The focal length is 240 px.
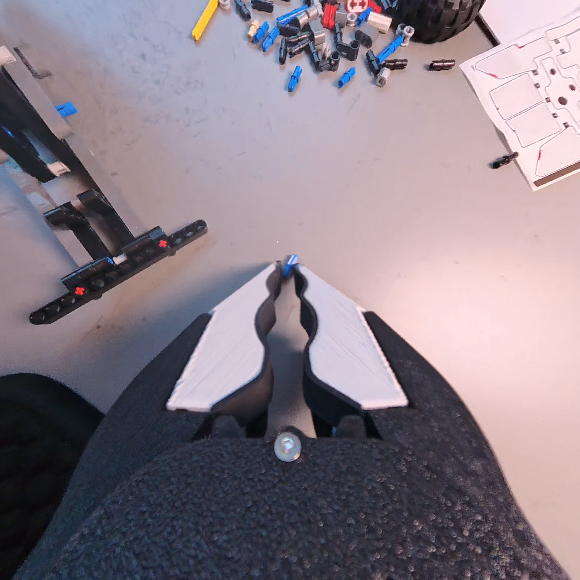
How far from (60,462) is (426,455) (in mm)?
172

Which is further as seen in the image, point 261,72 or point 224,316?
point 261,72

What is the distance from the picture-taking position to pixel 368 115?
0.558 ft

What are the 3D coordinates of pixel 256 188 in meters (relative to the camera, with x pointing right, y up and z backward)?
(-0.022, 0.068, -0.163)

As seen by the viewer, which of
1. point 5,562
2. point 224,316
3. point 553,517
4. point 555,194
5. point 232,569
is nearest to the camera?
point 232,569

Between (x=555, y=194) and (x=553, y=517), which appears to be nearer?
(x=553, y=517)

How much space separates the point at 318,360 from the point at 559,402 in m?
0.182

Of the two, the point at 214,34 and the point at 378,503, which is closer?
the point at 378,503

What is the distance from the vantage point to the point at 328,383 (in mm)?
69

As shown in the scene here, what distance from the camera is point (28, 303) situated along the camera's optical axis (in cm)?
15.1

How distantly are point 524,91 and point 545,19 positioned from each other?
63mm

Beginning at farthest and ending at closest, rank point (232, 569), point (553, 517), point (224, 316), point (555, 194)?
1. point (555, 194)
2. point (553, 517)
3. point (224, 316)
4. point (232, 569)

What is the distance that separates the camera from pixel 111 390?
0.481ft

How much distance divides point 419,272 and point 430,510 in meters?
0.140

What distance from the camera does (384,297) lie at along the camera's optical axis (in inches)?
6.18

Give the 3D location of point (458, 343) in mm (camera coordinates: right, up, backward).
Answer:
(107, -34, -155)

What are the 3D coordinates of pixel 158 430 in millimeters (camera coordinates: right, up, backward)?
(-31, -34, -58)

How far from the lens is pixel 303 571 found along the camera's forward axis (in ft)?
0.122

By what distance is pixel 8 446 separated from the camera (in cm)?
12.4

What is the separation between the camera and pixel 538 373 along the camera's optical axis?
154mm

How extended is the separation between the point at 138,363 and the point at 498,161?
0.882ft

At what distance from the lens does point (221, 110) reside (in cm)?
16.8

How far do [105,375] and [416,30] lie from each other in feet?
1.011
